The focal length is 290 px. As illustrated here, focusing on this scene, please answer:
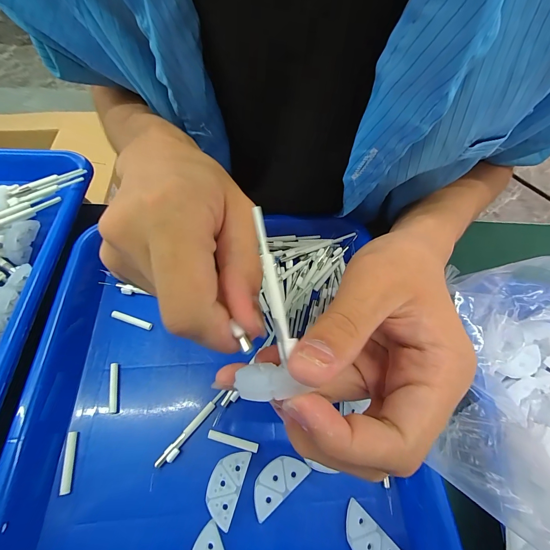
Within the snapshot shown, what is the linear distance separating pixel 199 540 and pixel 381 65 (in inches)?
10.39

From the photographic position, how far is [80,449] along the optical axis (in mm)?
188

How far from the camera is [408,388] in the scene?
0.114 m

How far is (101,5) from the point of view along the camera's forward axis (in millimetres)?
169

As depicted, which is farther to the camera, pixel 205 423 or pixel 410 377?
pixel 205 423

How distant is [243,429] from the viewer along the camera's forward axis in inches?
7.75

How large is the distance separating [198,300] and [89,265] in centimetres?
18.1

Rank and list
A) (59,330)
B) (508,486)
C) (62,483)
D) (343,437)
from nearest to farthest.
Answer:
(343,437) < (508,486) < (62,483) < (59,330)

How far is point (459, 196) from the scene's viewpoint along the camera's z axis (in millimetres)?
224

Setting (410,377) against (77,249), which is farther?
(77,249)

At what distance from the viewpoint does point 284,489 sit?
177 mm

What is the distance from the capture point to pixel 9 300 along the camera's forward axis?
0.680 feet

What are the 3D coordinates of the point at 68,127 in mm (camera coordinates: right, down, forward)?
(-670, -480, 948)

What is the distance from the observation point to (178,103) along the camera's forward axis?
197 mm

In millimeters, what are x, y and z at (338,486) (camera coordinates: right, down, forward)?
(40, 132, 183)

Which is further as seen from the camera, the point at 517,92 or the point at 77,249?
the point at 77,249

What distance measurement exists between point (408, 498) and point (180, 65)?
29.4 centimetres

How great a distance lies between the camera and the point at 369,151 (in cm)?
16.1

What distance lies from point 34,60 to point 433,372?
238.7cm

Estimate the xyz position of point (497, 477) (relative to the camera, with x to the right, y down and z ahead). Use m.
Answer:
(0.113, 0.102, 0.148)

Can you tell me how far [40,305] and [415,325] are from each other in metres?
0.243

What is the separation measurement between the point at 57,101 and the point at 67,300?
1766 mm

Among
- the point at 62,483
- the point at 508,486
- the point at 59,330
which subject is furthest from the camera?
the point at 59,330
